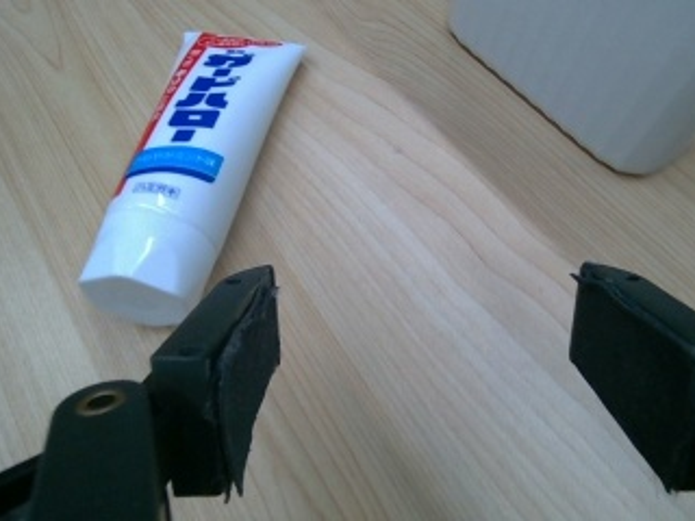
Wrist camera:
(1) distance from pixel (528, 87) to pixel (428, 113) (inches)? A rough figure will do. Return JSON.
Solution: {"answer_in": 2}
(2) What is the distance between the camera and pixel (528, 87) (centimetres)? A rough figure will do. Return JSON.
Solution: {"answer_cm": 23}
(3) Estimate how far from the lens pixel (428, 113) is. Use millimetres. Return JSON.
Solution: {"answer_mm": 235}
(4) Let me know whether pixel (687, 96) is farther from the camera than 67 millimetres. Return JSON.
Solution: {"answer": true}
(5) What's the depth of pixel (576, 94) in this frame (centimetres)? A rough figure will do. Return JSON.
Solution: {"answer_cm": 21}
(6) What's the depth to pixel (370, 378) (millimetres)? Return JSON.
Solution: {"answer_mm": 173}
